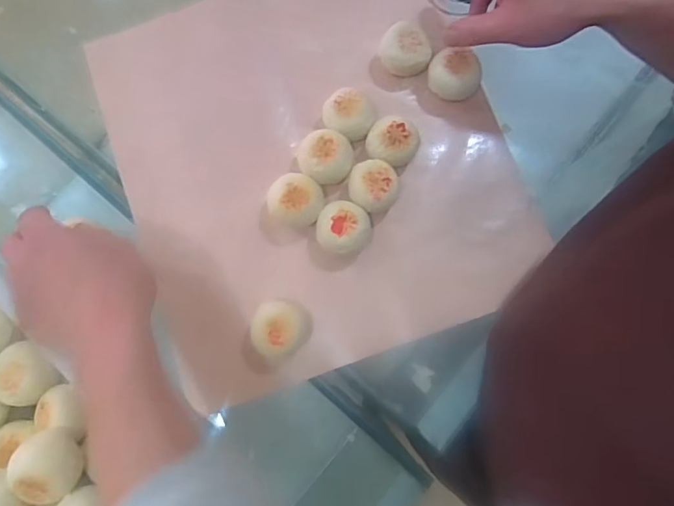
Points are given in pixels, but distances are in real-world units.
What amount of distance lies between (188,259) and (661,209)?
1.215ft

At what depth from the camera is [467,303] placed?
472mm

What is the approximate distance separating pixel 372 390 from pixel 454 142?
0.247 m

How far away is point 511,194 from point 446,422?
217 mm

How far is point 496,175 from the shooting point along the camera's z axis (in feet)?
1.636

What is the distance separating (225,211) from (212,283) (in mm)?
71

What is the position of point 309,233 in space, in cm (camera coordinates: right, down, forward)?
(-2.6, -1.8, 47.5)

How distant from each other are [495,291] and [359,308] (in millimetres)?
124

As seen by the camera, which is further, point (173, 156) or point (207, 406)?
point (173, 156)

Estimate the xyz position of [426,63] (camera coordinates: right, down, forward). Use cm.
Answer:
(8.4, -17.8, 48.7)

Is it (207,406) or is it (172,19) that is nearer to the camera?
(207,406)

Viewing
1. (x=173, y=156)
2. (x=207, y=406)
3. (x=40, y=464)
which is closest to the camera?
(x=40, y=464)

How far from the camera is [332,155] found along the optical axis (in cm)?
45.3

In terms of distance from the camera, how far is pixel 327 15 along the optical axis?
521mm

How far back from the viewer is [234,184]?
490 mm

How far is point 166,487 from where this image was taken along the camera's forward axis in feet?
0.832

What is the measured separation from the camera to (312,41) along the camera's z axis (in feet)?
1.679

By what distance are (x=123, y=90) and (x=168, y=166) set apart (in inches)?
3.16

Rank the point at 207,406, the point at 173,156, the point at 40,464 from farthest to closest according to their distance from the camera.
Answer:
the point at 173,156 → the point at 207,406 → the point at 40,464

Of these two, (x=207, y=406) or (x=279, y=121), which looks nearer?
(x=207, y=406)

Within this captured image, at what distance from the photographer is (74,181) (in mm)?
486

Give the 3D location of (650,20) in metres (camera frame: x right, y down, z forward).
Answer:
(0.232, -0.172, 0.393)

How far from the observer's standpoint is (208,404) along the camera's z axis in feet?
1.433
